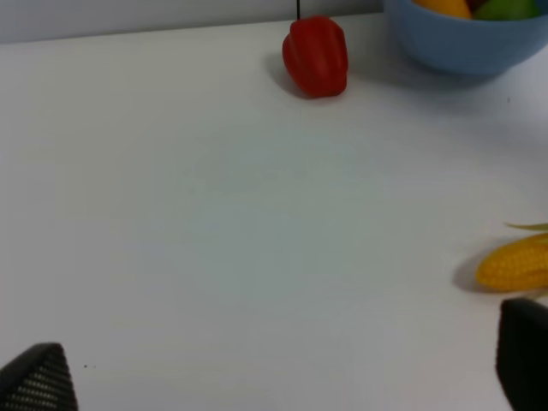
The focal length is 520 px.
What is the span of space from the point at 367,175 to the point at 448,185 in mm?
71

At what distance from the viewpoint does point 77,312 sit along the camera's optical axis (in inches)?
16.14

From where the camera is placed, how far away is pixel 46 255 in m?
0.45

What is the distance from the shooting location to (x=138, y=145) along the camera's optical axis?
0.53 m

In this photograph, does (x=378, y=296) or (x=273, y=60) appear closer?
(x=378, y=296)

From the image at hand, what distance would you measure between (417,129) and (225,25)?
0.29 m

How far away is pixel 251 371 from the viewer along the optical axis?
36.9cm

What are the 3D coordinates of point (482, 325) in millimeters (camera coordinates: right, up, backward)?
(151, -89, -378)

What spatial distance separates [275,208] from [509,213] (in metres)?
0.20

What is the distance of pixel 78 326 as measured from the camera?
15.83 inches

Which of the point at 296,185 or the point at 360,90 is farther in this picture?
the point at 360,90

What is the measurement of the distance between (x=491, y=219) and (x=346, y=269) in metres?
0.13

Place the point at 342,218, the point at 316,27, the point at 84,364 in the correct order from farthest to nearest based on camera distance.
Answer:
the point at 316,27, the point at 342,218, the point at 84,364

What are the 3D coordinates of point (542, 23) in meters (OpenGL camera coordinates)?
(0.223, 0.148, -0.435)

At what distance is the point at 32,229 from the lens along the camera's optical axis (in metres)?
0.47

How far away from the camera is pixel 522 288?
38.5 centimetres

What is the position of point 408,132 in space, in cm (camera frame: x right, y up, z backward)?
(13.2, 6.9, -51.3)

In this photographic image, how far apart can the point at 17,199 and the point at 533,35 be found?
482mm

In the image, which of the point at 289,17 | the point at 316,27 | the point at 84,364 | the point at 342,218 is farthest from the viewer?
the point at 289,17

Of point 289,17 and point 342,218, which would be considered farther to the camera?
point 289,17

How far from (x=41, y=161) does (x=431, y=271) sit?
384 mm

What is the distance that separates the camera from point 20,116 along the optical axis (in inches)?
22.52

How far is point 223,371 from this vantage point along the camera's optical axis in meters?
0.37
